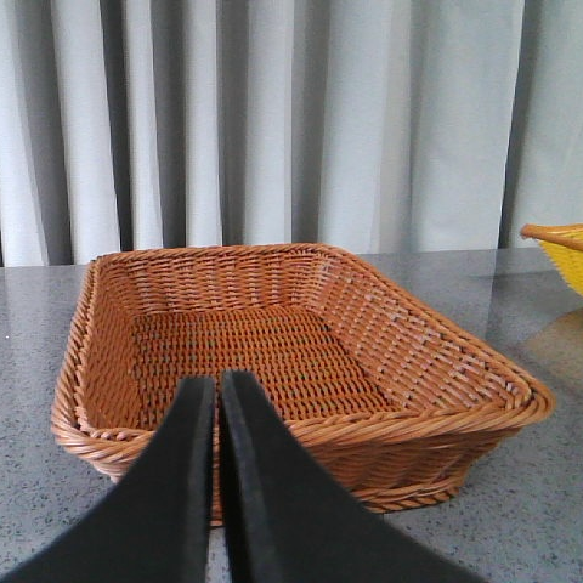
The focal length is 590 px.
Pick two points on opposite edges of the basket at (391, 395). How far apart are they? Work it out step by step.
Physical size ≈ 25.5 cm
Opposite edges: (68, 344), (553, 402)
Size in pixels = sqrt((553 - 68)^2 + (402 - 344)^2) = 488 px
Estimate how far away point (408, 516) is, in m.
0.301
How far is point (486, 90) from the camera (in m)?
0.759
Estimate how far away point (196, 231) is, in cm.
78.8
